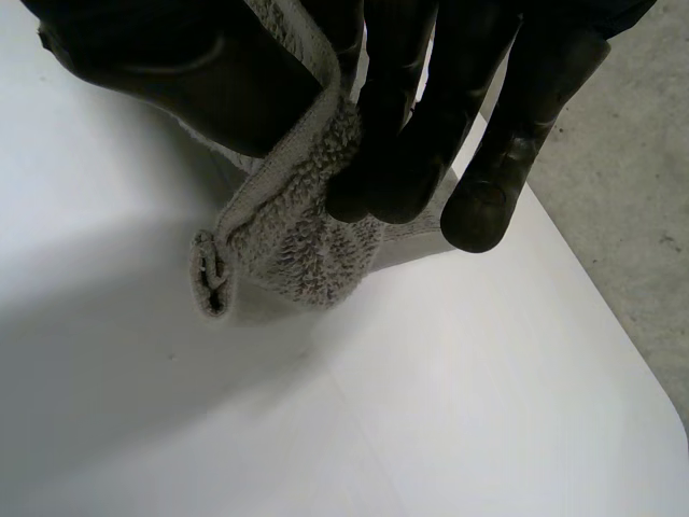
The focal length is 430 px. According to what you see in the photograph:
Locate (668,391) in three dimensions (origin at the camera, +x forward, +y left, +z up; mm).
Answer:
(595, -464, -194)

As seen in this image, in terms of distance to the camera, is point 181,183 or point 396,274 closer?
point 181,183

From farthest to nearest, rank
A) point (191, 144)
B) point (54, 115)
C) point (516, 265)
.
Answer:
point (516, 265) → point (191, 144) → point (54, 115)

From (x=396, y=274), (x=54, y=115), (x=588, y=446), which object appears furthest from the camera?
(x=588, y=446)

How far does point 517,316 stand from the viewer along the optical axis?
385 millimetres

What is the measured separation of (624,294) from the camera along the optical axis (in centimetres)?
60.2

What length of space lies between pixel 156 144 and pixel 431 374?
0.202m

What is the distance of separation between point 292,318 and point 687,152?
0.578 meters

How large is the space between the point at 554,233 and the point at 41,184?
619 millimetres

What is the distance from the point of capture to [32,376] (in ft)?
0.438

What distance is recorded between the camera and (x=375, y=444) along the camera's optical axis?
208 millimetres

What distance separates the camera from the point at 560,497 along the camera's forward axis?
29.3 cm

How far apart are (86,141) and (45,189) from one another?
0.106 feet

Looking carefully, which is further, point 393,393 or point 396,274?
point 396,274

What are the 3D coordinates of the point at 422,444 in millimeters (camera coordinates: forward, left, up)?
(229, -44, -103)

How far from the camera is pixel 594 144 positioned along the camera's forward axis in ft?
1.915

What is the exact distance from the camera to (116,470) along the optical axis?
135 millimetres

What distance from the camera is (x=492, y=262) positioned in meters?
0.407

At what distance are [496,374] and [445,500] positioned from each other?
11.7 centimetres

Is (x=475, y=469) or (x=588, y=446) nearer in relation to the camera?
(x=475, y=469)

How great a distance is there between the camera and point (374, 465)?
0.202 m

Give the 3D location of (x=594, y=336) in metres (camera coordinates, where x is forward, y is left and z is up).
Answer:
(0.507, -0.306, -0.098)

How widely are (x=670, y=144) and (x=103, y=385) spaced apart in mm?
661
